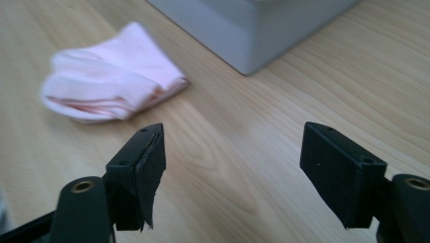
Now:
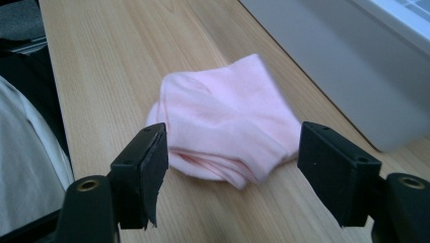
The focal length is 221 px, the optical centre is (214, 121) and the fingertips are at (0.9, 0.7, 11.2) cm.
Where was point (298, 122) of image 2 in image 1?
[174, 64]
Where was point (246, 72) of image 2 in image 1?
[130, 37]
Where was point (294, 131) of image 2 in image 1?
[170, 71]
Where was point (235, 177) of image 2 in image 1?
[121, 112]
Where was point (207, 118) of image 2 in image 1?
[96, 76]
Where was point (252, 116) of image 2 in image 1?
[136, 69]
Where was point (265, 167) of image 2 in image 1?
[138, 96]
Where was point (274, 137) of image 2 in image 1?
[153, 78]
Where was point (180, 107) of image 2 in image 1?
[70, 72]
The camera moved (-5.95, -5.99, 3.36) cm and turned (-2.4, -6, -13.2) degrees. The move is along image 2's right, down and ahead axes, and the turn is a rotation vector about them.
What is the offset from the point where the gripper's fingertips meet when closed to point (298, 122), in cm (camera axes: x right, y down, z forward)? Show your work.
Same point in image 1: (174, 64)
Lens distortion: small
Corrected for the turn = (174, 64) rotated by (2.4, 6, 13.2) degrees = (212, 50)
Shift in x = 212 − 298 = -86 px
Pixels from centre = 212 − 214 = -2 px
Depth = (focal length × move right − pixels from centre × move ahead) / shift = (221 × (-5.95) − (-2) × 3.36) / (-86) = (-1314.95 − (-6.72)) / (-86) = -1308.23 / (-86) = 15.2 cm
Right of the camera = (x − centre x) × depth / focal length = (298 − 214) × 15.2 / 221 = 5.8 cm
Down from the camera = (y − centre y) × depth / focal length = (122 − 121) × 15.2 / 221 = 0.1 cm
From the fingertips = (right, down, depth) − fingertips = (5.8, 0.1, 15.2) − (0.9, 0.7, 11.2) = (4.9, -0.6, 4.0) cm
Would closing now pinch that exact spot? no
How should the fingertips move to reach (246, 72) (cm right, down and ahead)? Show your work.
Same point in image 1: (130, 37)
Lens distortion: small
Corrected for the turn = (130, 37) rotated by (2.4, 6, 13.2) degrees = (176, 15)
Shift in x = 176 − 246 = -70 px
Pixels from centre = 176 − 214 = -38 px
Depth = (focal length × move right − pixels from centre × move ahead) / shift = (221 × (-5.95) − (-38) × 3.36) / (-70) = (-1314.95 − (-127.68)) / (-70) = -1187.27 / (-70) = 17.0 cm
Right of the camera = (x − centre x) × depth / focal length = (246 − 214) × 17.0 / 221 = 2.5 cm
Down from the camera = (y − centre y) × depth / focal length = (72 − 121) × 17.0 / 221 = -3.8 cm
From the fingertips = (right, down, depth) − fingertips = (2.5, -3.8, 17.0) − (0.9, 0.7, 11.2) = (1.6, -4.5, 5.8) cm
Would closing now pinch that exact spot? no
